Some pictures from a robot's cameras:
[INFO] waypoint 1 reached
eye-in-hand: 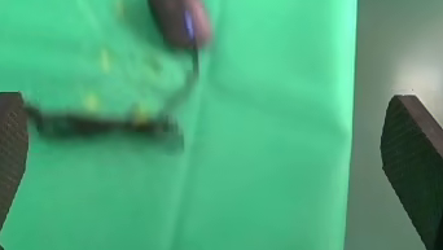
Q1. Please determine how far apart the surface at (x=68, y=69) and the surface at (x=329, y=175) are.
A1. approx 27 cm

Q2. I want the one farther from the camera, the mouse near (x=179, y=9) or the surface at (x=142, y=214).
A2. The farther one is the mouse near (x=179, y=9).

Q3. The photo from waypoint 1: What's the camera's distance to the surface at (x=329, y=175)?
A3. The camera is 53 cm from the surface at (x=329, y=175).

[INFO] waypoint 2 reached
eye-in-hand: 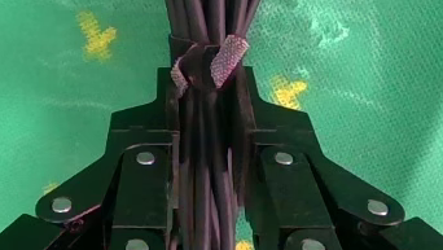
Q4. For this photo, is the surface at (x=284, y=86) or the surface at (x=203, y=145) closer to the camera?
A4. The surface at (x=203, y=145) is nearer.

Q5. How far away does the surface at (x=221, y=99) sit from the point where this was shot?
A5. The camera is 15 cm from the surface at (x=221, y=99).

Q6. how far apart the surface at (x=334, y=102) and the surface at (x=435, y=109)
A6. Close to 3 cm.

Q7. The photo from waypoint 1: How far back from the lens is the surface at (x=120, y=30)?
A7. Looks like 58 cm.

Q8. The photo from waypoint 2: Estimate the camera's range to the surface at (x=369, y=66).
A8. Roughly 18 cm from the viewpoint.

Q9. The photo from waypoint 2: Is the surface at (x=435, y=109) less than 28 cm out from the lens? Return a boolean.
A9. true

